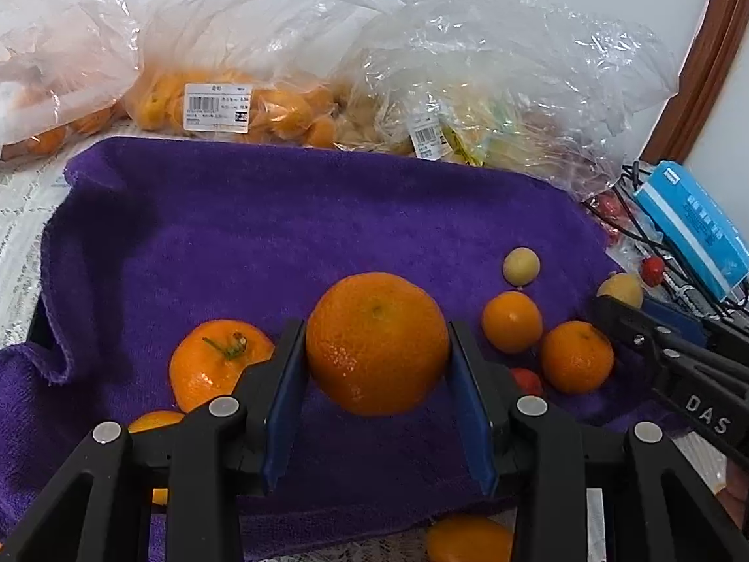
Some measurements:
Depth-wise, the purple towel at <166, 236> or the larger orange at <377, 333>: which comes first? The larger orange.
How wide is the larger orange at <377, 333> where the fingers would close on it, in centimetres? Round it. 4 centimetres.
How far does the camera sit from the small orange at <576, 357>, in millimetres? 181 millimetres.
